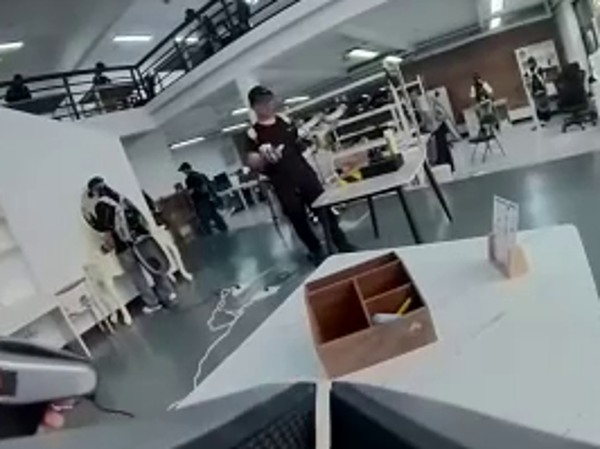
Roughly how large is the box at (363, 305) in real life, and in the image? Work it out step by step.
True span ≈ 17.1 cm
Opposite edges: (349, 269), (384, 360)
Span in the image = sqrt((384 - 349)^2 + (360 - 269)^2) = 97 px
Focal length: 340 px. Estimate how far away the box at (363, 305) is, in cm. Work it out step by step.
Distance = focal length * true span / span in the image = 340 * 17.1 / 97 = 59.9 cm
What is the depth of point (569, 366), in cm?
37.9
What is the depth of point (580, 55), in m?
4.379
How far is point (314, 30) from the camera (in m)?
3.957
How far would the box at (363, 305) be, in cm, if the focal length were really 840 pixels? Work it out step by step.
Distance = focal length * true span / span in the image = 840 * 17.1 / 97 = 148.1 cm
